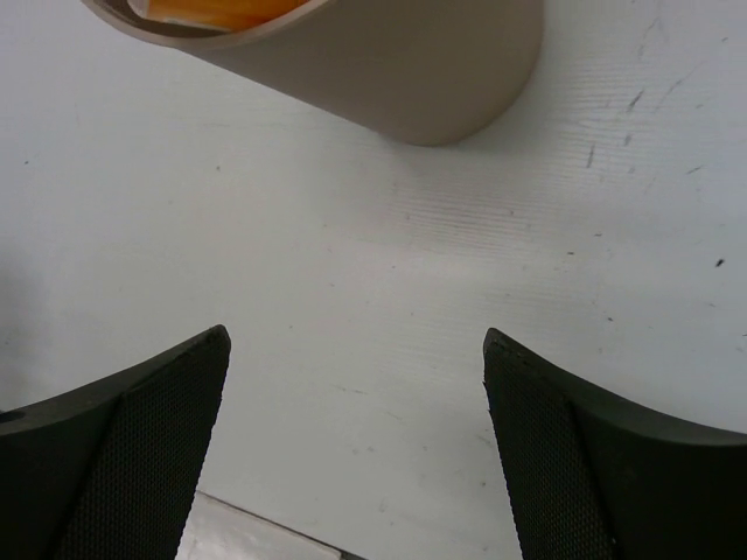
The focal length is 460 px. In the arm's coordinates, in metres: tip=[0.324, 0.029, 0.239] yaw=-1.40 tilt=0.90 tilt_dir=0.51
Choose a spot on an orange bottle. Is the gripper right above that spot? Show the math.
Orange bottle: pixel (211, 16)
Spot straight below the gripper: (477, 293)
Gap right in the picture ~ -0.057 m
Gap up in the picture ~ 0.114 m
Picture right, in the arm's axes = (cos(yaw), sin(yaw)) = (cos(-1.40), sin(-1.40)) = (0.170, -0.985)
Picture up, in the arm's axes = (-sin(yaw), cos(yaw)) = (0.985, 0.170)
Move = gap right * picture right + gap up * picture up = -0.057 * (0.170, -0.985) + 0.114 * (0.985, 0.170) = (0.103, 0.076) m
Target = tip + move = (0.324, 0.029) + (0.103, 0.076) = (0.427, 0.105) m
Length of the move = sqrt(0.103**2 + 0.076**2) = 0.128 m
Lined up (within 0.02 m)? 0.128 >= 0.02, so no
